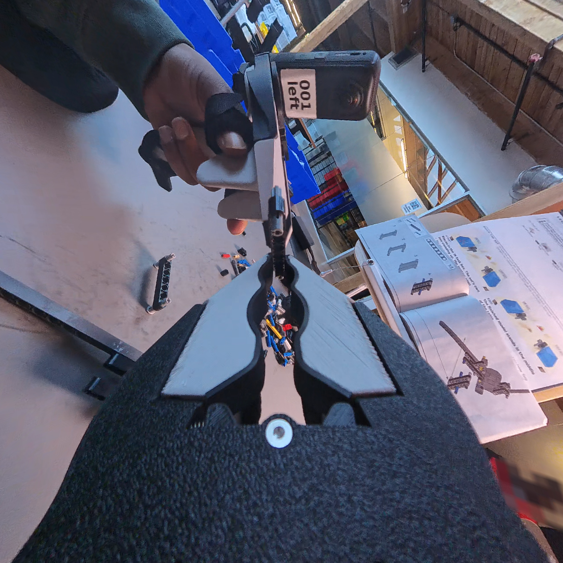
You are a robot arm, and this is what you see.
**Question:** What depth would a depth sensor at the camera report for the black holed beam near (277, 243)?
**Answer:** approximately 4.4 inches

**Question:** Which of these two is further from the camera: the open instruction booklet near (475, 304), the spot at pixel (179, 187)?
**Answer:** the open instruction booklet near (475, 304)

**Question:** Which is further into the scene, the spot at pixel (181, 250) or the spot at pixel (2, 498)?
**Answer:** the spot at pixel (181, 250)

**Question:** Find the distance between the spot at pixel (284, 84) and the camera.
**Answer:** approximately 8.1 inches

**Question:** Can you tell how far the spot at pixel (20, 396) is from the camera?
**Answer:** approximately 4.8 inches

**Question:** The open instruction booklet near (475, 304) is how far from the spot at pixel (284, 84)?
**Answer:** approximately 16.1 inches

**Question:** Need depth of the spot at pixel (210, 156) from the camera.
**Answer:** approximately 7.8 inches

